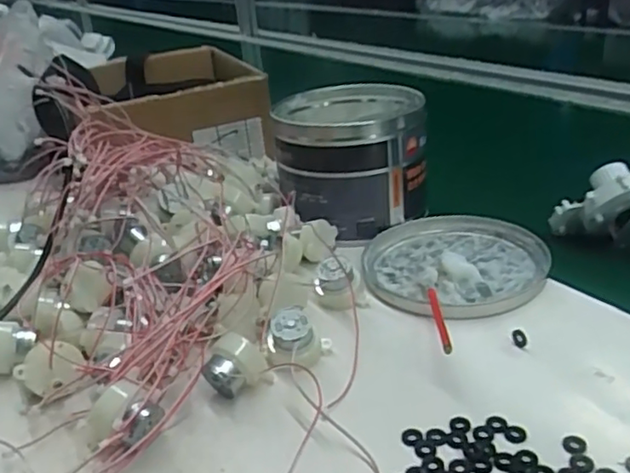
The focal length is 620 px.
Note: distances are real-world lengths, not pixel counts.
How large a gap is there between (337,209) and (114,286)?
18.4cm

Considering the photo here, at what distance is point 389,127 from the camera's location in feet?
1.520

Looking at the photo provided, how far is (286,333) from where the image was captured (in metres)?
0.357

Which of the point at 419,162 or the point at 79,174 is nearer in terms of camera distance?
the point at 79,174

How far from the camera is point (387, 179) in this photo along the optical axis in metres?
0.479

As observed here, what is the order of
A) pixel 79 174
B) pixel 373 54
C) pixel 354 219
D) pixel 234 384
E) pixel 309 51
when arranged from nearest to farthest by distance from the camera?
pixel 234 384 < pixel 79 174 < pixel 354 219 < pixel 373 54 < pixel 309 51

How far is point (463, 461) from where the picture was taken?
291 millimetres

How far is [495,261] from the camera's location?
1.500ft

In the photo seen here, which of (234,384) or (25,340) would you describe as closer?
(234,384)

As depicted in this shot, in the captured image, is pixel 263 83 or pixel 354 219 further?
pixel 263 83

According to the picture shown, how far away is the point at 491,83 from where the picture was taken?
1.001 m

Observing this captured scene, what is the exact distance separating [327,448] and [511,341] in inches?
5.25

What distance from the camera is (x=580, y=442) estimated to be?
29.5 cm

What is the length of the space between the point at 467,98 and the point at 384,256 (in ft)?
2.126

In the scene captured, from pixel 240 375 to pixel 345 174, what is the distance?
0.197 meters

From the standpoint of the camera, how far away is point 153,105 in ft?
1.982

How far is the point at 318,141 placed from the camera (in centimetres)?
47.4

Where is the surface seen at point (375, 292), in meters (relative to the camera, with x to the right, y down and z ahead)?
(0.042, 0.039, 0.428)

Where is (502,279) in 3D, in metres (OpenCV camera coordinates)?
(0.132, 0.030, 0.435)

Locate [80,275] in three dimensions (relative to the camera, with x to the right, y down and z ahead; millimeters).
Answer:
(-148, 24, 390)

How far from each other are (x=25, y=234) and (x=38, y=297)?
11.8cm

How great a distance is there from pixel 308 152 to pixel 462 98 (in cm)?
64.0

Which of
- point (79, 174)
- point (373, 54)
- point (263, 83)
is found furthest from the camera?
point (373, 54)
